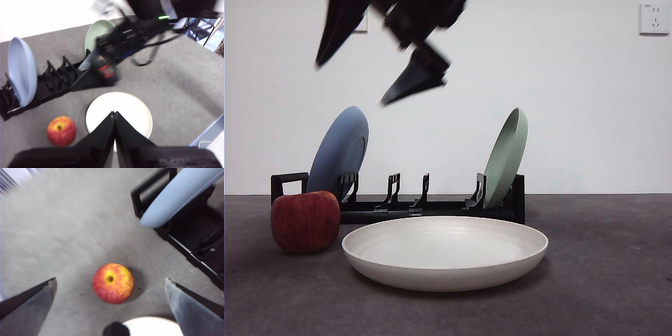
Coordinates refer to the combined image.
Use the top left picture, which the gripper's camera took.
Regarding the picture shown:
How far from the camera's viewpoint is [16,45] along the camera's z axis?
0.474 m

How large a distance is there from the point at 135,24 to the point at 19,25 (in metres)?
0.639

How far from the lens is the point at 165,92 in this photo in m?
0.618

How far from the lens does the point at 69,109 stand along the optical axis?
51.2 cm

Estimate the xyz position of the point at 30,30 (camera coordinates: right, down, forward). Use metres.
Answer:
(-0.400, -0.256, 0.754)

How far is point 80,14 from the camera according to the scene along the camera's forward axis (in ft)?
2.830

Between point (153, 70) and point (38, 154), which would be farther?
point (153, 70)

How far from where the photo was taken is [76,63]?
64.1 centimetres

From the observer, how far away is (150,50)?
2.658ft

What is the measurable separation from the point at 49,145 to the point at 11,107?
6.56 inches

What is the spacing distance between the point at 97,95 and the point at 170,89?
290mm

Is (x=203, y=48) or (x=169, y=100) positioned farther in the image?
(x=203, y=48)

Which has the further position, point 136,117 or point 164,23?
point 136,117

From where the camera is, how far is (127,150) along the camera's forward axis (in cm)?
7.5

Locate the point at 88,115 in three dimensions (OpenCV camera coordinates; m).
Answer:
(-0.077, 0.095, 0.480)

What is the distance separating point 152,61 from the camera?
2.441ft

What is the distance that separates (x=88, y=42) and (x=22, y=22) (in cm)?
32.6
